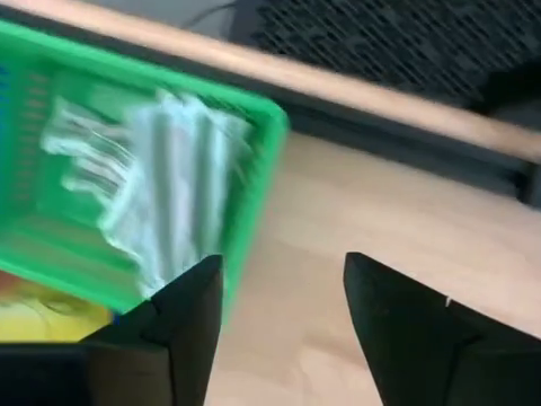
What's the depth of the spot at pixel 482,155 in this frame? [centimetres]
18.6 centimetres

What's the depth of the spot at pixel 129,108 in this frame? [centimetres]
20.4 centimetres

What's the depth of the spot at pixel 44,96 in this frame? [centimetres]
19.9 centimetres

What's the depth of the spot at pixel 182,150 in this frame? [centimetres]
16.1 centimetres

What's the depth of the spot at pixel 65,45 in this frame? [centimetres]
14.7 centimetres

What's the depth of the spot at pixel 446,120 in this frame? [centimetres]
20.3 centimetres

